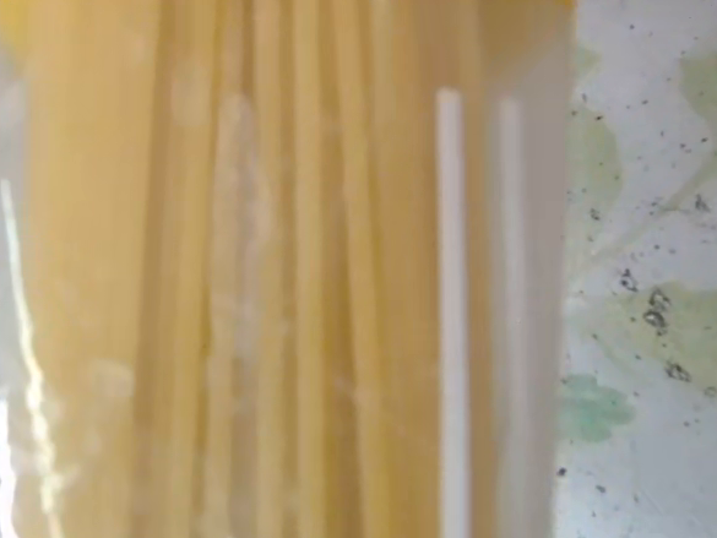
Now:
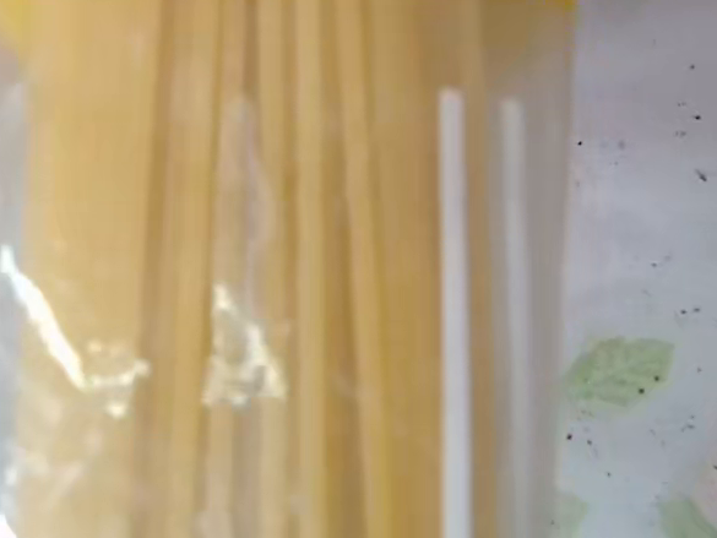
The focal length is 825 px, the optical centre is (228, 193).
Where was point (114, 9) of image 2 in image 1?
moved
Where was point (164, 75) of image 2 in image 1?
moved
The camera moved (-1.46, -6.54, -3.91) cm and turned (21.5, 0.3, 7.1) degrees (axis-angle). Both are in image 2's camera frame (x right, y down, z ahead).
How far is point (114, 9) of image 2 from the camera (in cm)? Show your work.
Match in image 1: it moved, so can't triangulate
Depth ≈ 6.6 cm
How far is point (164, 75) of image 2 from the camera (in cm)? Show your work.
Match in image 1: it moved, so can't triangulate
Depth ≈ 6.4 cm
